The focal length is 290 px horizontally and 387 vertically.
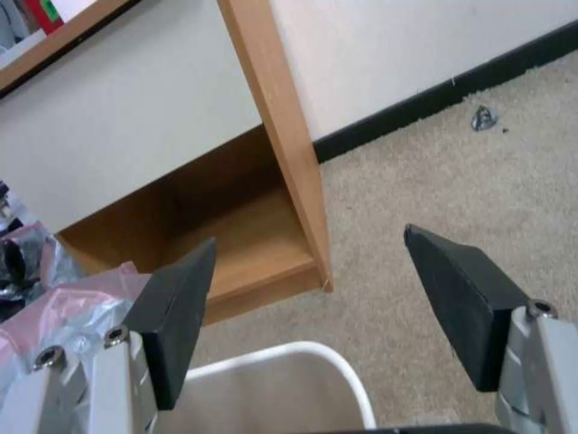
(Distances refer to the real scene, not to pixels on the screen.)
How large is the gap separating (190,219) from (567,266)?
2.498ft

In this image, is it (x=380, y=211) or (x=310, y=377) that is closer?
(x=310, y=377)

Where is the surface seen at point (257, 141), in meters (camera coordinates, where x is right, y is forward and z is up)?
(-0.081, 0.780, 0.155)

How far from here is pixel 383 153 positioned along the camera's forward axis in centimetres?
75.3

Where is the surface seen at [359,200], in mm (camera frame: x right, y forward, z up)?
(166, 683, 33)

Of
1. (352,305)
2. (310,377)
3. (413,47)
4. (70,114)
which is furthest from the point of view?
(413,47)

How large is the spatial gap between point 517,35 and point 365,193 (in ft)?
1.573

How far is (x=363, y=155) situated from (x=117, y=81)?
0.586 m

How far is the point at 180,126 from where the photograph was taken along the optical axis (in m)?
0.406

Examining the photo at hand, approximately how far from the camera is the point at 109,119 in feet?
1.282

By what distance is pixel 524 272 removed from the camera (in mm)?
459

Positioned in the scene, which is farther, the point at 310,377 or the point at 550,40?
the point at 550,40

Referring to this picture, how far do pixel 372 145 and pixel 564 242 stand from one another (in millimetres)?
431

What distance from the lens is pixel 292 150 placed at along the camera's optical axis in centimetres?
52.8

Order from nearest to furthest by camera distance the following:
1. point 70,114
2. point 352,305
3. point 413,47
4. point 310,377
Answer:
point 310,377
point 70,114
point 352,305
point 413,47

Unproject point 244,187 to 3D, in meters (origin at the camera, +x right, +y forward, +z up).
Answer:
(-0.113, 0.755, 0.061)

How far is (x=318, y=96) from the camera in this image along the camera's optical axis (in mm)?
760

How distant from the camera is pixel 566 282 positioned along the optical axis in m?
0.431

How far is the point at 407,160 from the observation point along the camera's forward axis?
2.316ft

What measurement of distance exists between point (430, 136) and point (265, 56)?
46.6cm

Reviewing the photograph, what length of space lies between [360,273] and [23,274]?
3.179 ft

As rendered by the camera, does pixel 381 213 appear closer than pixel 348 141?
Yes

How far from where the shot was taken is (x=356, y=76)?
0.738 m
